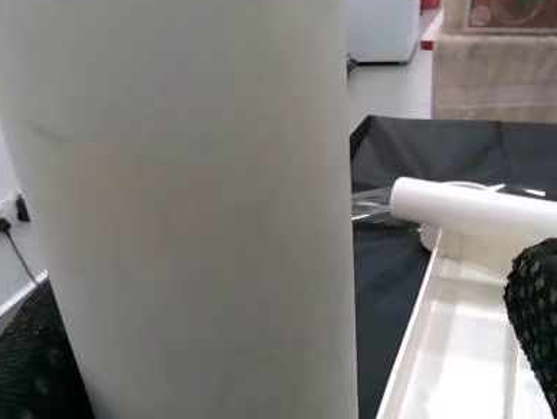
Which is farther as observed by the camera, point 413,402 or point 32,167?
point 413,402

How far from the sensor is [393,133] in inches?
22.18

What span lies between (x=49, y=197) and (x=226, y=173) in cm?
1.8

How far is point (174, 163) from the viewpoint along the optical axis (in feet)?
0.18

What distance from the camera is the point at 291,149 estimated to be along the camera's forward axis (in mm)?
58

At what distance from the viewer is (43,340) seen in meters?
0.07

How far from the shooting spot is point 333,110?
62mm

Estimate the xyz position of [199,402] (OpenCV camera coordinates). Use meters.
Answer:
(-0.008, 0.020, 0.061)

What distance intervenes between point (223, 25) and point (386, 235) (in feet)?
1.23

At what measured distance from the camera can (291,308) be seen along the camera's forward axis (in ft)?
0.20

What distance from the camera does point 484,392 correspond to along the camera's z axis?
0.816 ft

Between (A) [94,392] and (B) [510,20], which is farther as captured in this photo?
(B) [510,20]

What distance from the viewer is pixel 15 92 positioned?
0.06 m

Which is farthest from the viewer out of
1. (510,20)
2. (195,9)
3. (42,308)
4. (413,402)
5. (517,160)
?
(510,20)

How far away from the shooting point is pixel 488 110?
3.318 feet

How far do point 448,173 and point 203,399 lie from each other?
0.43 m

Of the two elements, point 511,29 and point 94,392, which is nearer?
point 94,392

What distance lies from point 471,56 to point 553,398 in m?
1.00

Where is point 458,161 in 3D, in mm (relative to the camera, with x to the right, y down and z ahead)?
(150, -39, 489)

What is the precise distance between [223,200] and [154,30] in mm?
16

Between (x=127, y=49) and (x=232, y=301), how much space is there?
0.083 feet

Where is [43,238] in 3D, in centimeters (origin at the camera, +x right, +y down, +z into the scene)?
(-2.4, 0.3, 6.1)

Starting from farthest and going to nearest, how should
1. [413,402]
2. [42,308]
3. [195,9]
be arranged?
[413,402], [42,308], [195,9]
